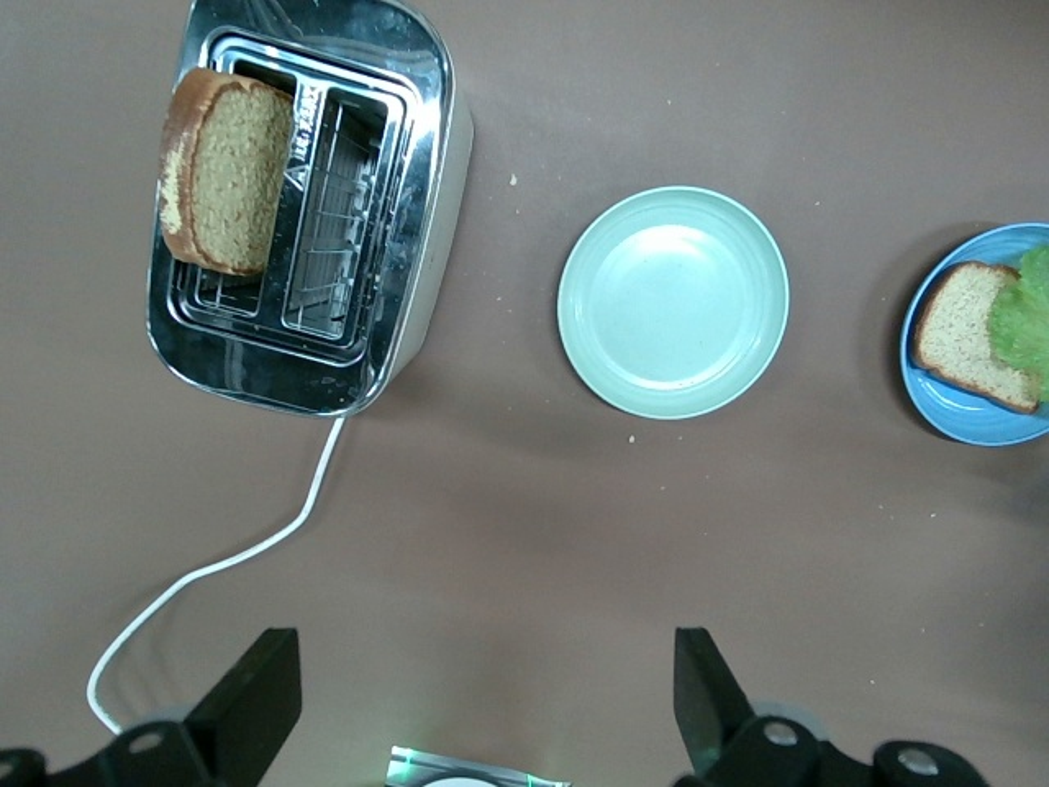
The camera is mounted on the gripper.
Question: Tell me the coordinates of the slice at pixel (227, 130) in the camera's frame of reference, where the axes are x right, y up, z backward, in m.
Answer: (-0.160, 0.142, -0.331)

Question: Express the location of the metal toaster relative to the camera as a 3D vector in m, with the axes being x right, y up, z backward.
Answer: (-0.136, 0.038, -0.385)

